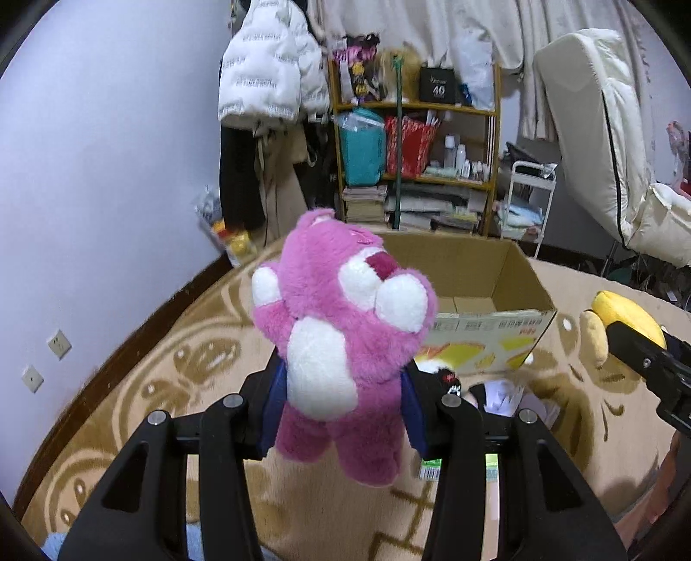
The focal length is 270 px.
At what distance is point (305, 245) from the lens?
0.324 feet

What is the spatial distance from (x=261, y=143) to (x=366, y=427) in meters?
1.114

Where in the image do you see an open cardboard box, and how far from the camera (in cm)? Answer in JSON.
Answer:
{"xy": [488, 298], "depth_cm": 38.4}

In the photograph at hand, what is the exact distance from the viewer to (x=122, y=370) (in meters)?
0.798

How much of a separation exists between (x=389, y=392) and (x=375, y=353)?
18mm

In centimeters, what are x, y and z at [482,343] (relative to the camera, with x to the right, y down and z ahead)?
(14.7, 6.5, 24.6)

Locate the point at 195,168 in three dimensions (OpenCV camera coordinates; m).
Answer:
(-0.670, -0.519, 1.016)

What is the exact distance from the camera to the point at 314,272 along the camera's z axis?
0.312 ft

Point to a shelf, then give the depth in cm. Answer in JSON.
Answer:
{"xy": [446, 181], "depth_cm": 100.5}

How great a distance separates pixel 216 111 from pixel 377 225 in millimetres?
992

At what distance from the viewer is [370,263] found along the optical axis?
0.297ft

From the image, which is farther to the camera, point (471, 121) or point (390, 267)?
point (471, 121)

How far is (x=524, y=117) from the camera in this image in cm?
84.3

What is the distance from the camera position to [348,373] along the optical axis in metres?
0.090

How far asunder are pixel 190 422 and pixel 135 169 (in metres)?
1.148

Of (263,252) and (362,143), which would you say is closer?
(263,252)

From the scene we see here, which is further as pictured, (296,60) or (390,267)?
(296,60)

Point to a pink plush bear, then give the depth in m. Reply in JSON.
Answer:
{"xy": [341, 328], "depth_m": 0.091}

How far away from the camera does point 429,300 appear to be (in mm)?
84

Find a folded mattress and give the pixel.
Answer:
(605, 143)

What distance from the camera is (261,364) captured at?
0.322 m
